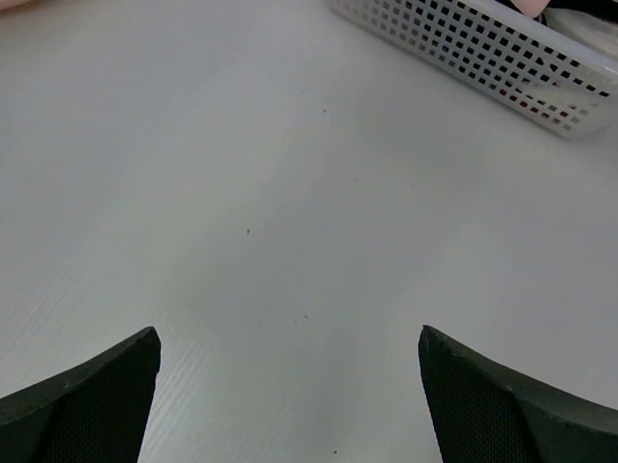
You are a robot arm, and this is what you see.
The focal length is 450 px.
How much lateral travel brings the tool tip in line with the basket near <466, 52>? 152mm right
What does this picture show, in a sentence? A mostly bare white surface is seen from above, with a perforated white basket at the upper right and two dark gripper fingers at the bottom.
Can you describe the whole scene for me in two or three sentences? A pale, nearly empty tabletop with a few tiny dark specks fills most of the view. A white basket full of small holes sits in the upper right corner, holding some items that are partly cut off, and a bit of something peach-coloured peeks in at the upper left. Two black gripper fingers reach in from the lower corners with nothing between them.
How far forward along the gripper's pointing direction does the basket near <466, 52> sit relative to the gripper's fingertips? about 306mm
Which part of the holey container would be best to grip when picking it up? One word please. Rim
